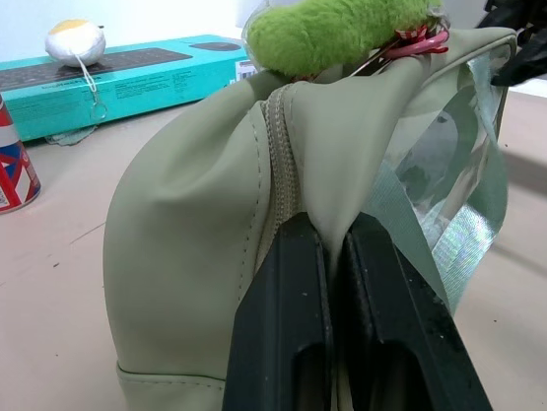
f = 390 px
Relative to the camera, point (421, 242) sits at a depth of 119 mm.
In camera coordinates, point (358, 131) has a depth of 94 mm.
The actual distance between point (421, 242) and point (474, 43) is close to 96 mm.
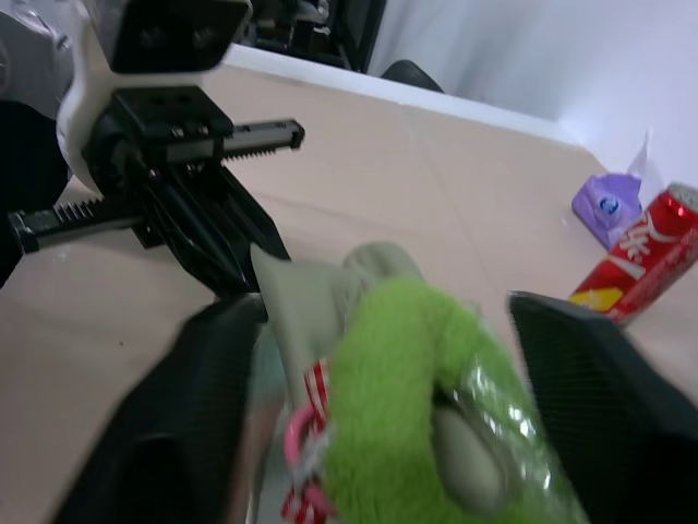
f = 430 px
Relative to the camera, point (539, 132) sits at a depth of 791 mm.
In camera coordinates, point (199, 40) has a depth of 159 mm.
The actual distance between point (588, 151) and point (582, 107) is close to 91 mm.
